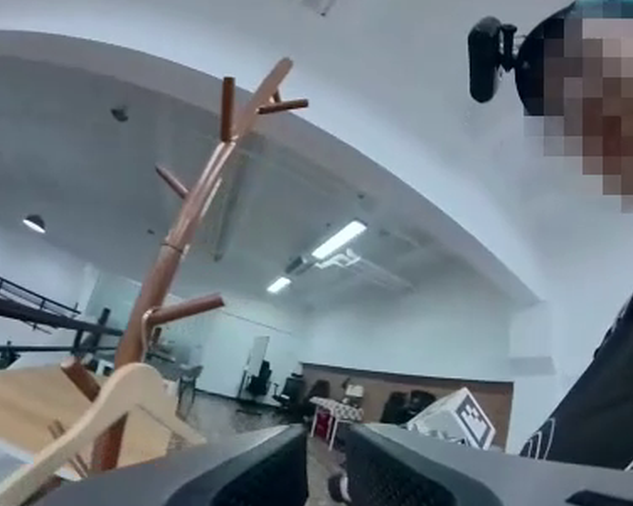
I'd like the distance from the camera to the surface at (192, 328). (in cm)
Approximately 538.8cm
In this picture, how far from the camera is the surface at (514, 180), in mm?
Approximately 2222mm
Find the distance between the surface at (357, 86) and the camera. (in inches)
Approximately 57.8in
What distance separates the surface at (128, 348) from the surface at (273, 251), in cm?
Approximately 488.4cm
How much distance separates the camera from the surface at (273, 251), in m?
Approximately 5.075m
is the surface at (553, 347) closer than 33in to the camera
No
